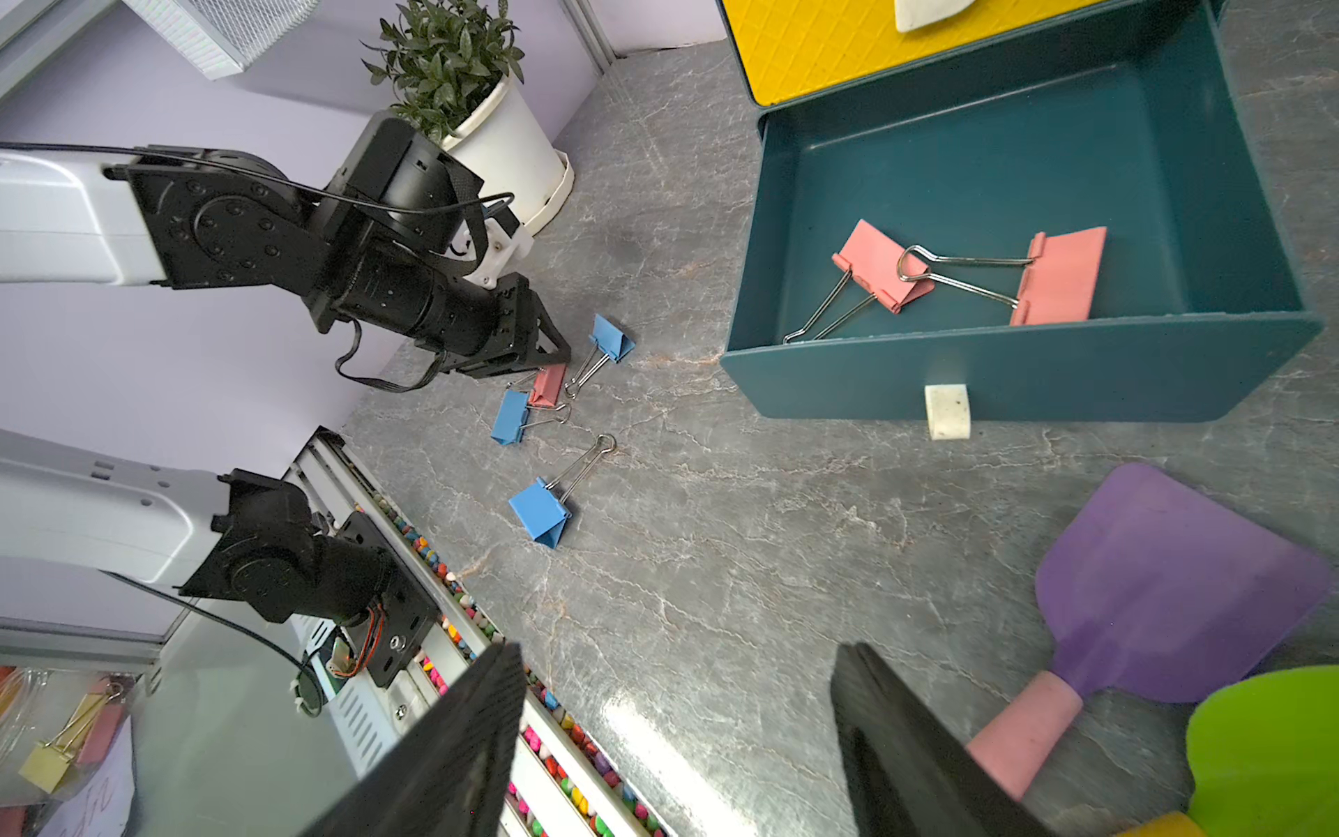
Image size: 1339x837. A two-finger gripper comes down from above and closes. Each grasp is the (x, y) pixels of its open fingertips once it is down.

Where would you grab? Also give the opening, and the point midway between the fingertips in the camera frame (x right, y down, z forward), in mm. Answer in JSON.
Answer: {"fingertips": [[591, 325], [635, 363]], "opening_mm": 82, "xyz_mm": [-57, -58, 452]}

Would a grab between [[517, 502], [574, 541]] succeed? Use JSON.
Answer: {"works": true}

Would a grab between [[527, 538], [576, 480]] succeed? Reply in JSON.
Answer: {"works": true}

